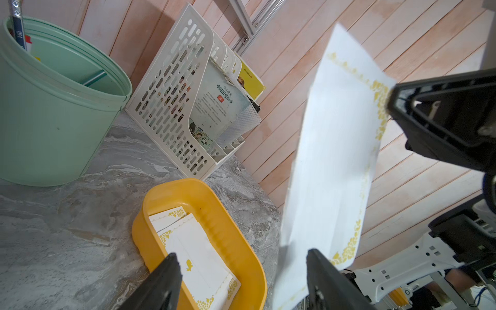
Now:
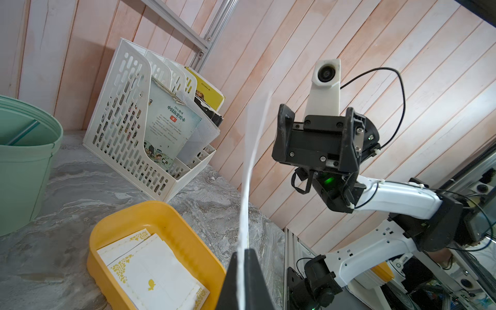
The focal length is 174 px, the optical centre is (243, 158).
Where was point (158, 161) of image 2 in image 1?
[198, 140]
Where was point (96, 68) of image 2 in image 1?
[150, 33]
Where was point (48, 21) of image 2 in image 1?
out of view
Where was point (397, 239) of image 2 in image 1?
[444, 262]
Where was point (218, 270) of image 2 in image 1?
[252, 261]
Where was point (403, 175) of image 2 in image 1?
[440, 199]
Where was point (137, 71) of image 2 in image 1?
[198, 41]
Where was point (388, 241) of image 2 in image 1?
[434, 264]
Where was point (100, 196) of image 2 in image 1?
[141, 165]
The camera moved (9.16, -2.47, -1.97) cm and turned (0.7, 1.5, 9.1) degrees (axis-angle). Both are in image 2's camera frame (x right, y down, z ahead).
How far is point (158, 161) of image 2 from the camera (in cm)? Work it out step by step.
Same point in image 1: (198, 140)
Lens distortion: small
Without the rotation = (198, 140) rotated by (-0.7, -1.5, -9.1) degrees = (191, 150)
Shift in x = 191 - 158 = 33 px
Pixels from centre = 191 - 243 = -52 px
Depth = (focal length · move right - pixels from centre · move ahead) / shift = (174 · 9.16 - (-52) · (-1.97)) / 33 = (1593.84 - 102.44) / 33 = 1491.4 / 33 = 45.2 cm
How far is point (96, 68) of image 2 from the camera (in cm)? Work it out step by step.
Same point in image 1: (150, 33)
Lens distortion: small, but non-square pixels can throw off triangulation
Depth ≈ 43.6 cm
